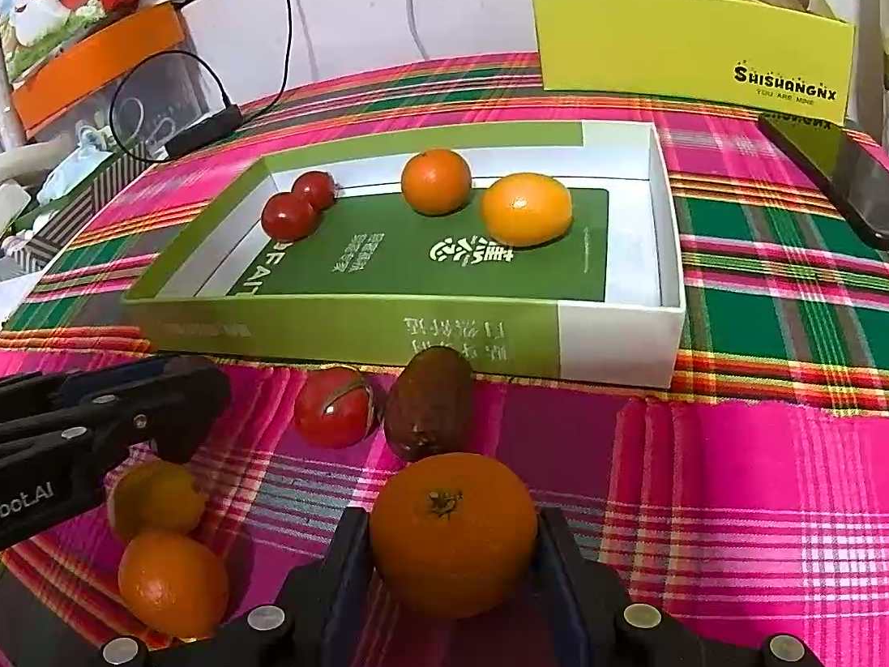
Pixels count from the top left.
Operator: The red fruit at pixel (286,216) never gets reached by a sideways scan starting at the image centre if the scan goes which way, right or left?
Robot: Right
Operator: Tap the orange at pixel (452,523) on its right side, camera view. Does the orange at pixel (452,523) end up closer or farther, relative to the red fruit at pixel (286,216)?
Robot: Closer
